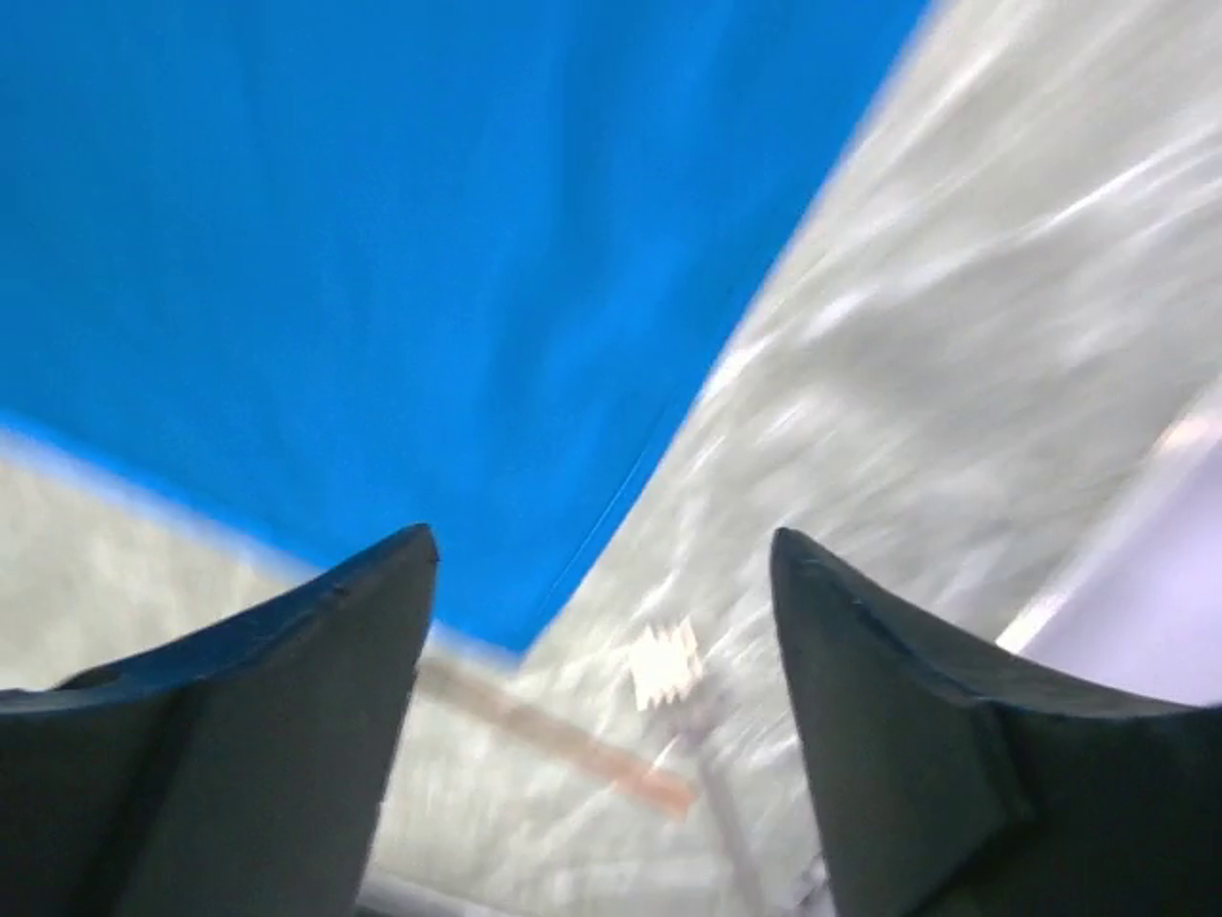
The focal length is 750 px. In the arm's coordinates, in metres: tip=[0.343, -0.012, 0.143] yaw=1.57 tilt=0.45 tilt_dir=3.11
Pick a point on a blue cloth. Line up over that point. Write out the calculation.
Blue cloth: at (358, 268)
Where the gripper would land: (609, 345)
Offset right in the picture ≈ -0.090 m
Offset up in the picture ≈ 0.030 m
Picture right, in the arm's axes = (cos(yaw), sin(yaw)) = (cos(1.57), sin(1.57)) = (0.001, 1.000)
Picture up, in the arm's axes = (-sin(yaw), cos(yaw)) = (-1.000, 0.001)
Move = offset right × picture right + offset up × picture up = -0.090 × (0.001, 1.000) + 0.030 × (-1.000, 0.001) = (-0.030, -0.090) m
Target = tip + move = (0.343, -0.012) + (-0.030, -0.090) = (0.313, -0.102) m
Length of the move = √((-0.030)² + (-0.090)²) = 0.095 m
Lined up to begin with (within 0.02 m)? 0.095 ≥ 0.02, so no
